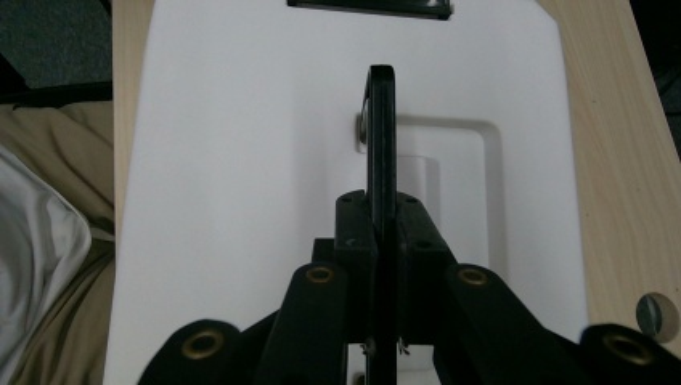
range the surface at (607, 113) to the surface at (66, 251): 618 mm
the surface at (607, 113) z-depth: 398 mm
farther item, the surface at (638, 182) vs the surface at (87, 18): the surface at (87, 18)
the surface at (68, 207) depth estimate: 378 mm
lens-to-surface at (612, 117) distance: 398 mm
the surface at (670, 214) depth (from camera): 387 mm
